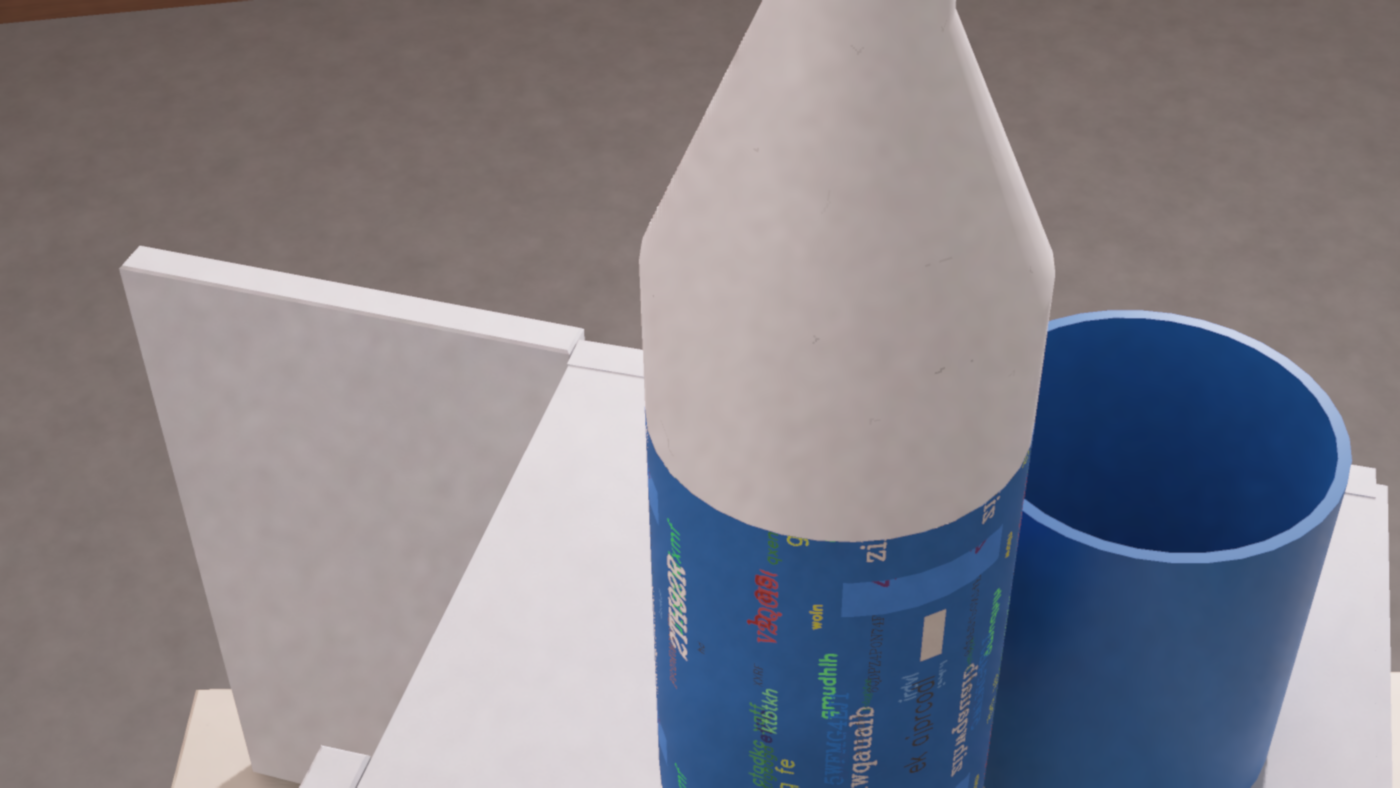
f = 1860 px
depth of the surface at (382, 235)
Use a full sentence. The distance from the camera to the surface at (382, 235) comes out to 2463 mm.
For my depth test, please say which of the surface at (225, 575) and the mug at pixel (1156, 624) is the farther object. Answer in a sentence. Given the surface at (225, 575) and the mug at pixel (1156, 624), the farther one from the lens is the surface at (225, 575).
Need depth of the surface at (710, 566) from the camera. Answer in a sentence. Seen from the camera, the surface at (710, 566) lies at a depth of 354 mm.
Depth of the surface at (213, 684) from the viewer? Answer in a sentence. The surface at (213, 684) has a depth from the camera of 1877 mm.
Is the surface at (227, 624) or the surface at (716, 150) the nearer one? Answer in a sentence. Between the surface at (227, 624) and the surface at (716, 150), the one that comes first in depth is the surface at (716, 150).
Can you tell how far the surface at (149, 308) is from the camera? Answer in a sentence. The distance between the lens and the surface at (149, 308) is 664 mm.
How far apart are the surface at (225, 575) and the mug at pixel (1156, 624) in real space, point to point? Answer in a sentence. The straight-line distance between the surface at (225, 575) and the mug at pixel (1156, 624) is 447 mm.
